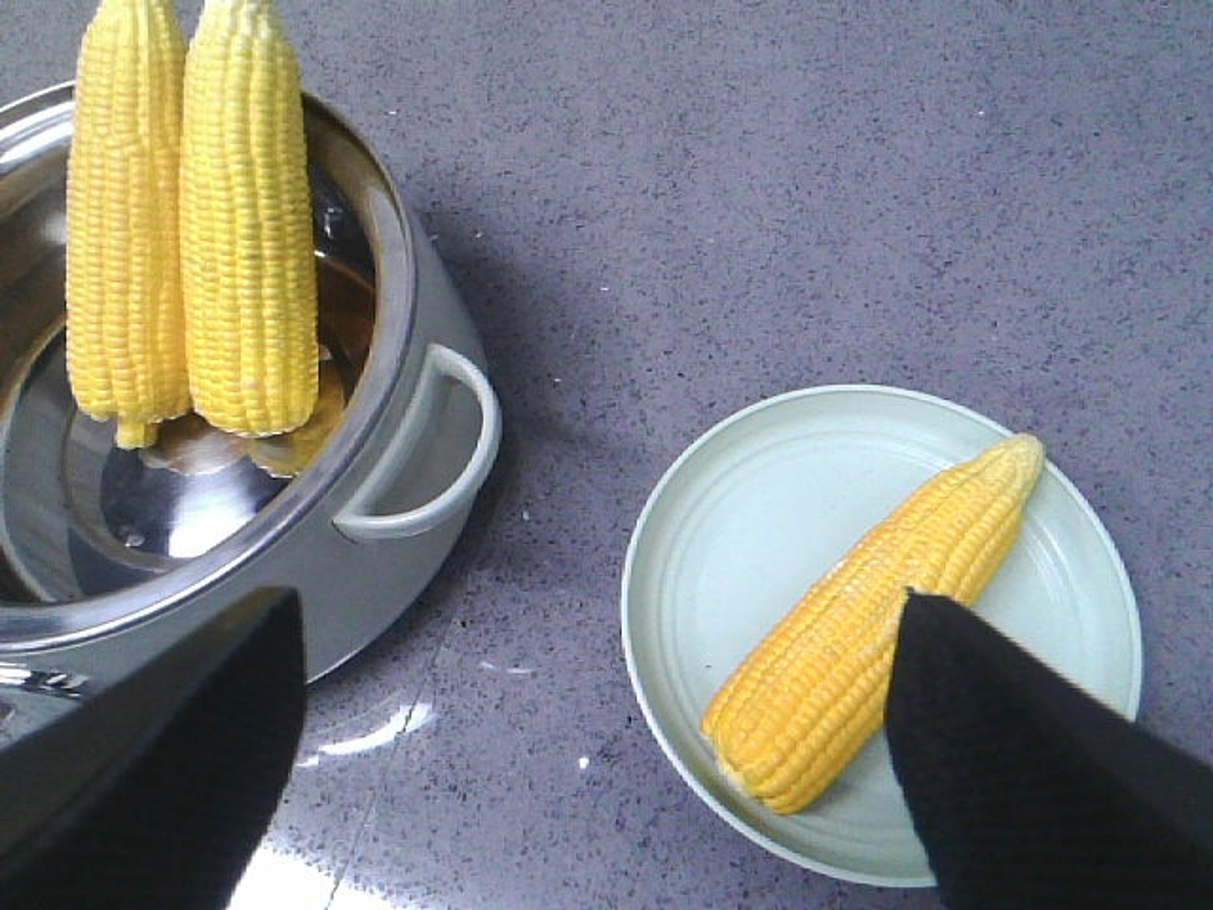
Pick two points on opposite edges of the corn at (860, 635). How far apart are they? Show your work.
Real size ≈ 17.9 cm
Opposite edges: (735, 784), (1028, 437)
Apparent size = √((1028 - 735)² + (784 - 437)²) = 454 px
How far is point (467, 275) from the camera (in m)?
0.49
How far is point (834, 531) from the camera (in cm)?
40.5
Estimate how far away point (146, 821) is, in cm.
8.1
